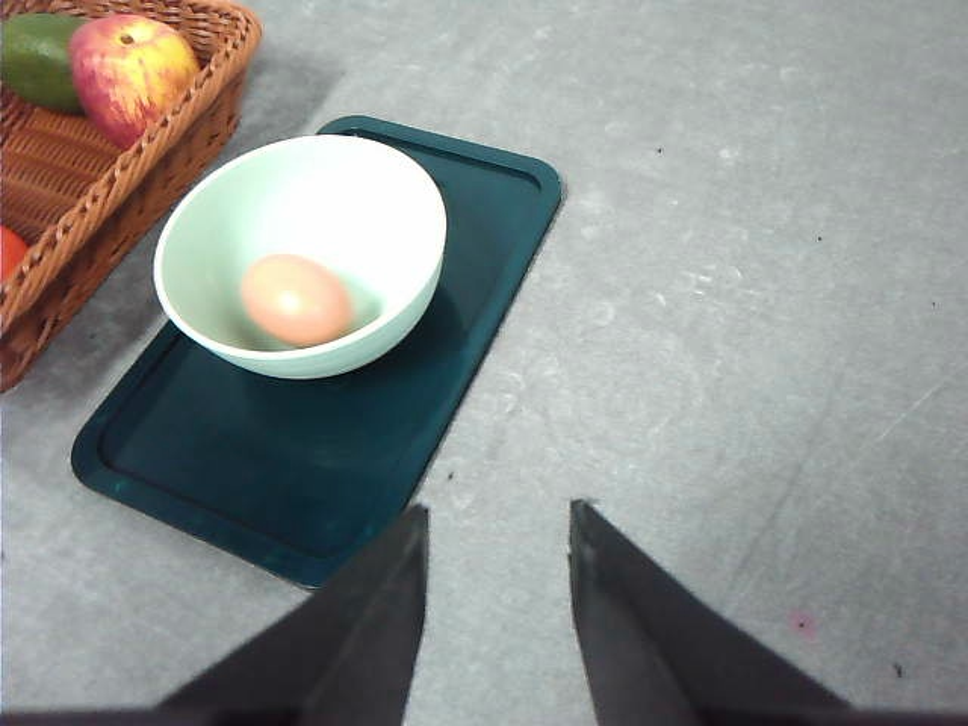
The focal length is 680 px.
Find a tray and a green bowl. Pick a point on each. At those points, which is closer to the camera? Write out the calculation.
Tray: at (380, 439), depth: about 32.5 cm
Green bowl: at (310, 227), depth: about 36.4 cm
Compare the depths: 32.5 < 36.4
Answer: tray
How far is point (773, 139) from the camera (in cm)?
41.7
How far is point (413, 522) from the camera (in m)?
0.11
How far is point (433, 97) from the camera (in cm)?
45.7
